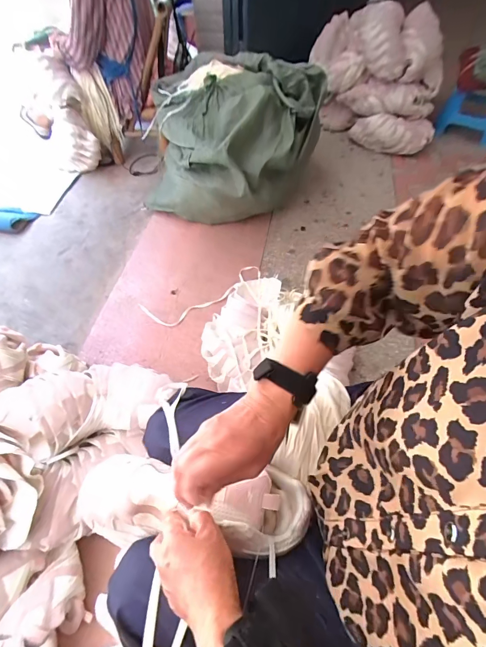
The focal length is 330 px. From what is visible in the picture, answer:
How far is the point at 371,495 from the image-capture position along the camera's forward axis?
311mm

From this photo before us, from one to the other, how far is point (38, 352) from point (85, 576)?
0.520 m

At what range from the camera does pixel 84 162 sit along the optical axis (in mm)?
1608

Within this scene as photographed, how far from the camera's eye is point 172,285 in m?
1.224

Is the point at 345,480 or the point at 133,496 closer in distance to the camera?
the point at 345,480

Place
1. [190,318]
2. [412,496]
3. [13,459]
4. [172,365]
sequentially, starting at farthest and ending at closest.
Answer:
[190,318], [172,365], [13,459], [412,496]

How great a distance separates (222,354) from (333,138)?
1810mm

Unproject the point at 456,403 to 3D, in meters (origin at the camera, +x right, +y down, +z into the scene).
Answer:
(0.134, 0.050, 0.209)

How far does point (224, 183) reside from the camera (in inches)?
46.63

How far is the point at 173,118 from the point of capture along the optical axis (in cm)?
122.4

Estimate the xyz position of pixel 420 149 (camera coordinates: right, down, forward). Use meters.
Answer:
(0.991, -0.976, 1.855)

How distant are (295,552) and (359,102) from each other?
2.164 meters

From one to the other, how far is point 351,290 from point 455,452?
0.159 meters

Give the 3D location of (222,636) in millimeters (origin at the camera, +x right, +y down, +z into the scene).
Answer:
(-15, 229, 243)

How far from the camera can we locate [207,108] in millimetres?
1169

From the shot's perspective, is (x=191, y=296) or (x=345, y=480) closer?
(x=345, y=480)

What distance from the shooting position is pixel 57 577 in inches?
24.98

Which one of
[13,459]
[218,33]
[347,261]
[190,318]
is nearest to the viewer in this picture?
[347,261]

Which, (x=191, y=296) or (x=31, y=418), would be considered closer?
(x=31, y=418)

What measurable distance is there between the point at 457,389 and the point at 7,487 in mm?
780

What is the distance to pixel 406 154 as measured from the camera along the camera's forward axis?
5.957 ft

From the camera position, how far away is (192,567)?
0.285 metres

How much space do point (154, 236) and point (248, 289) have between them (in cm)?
53.6
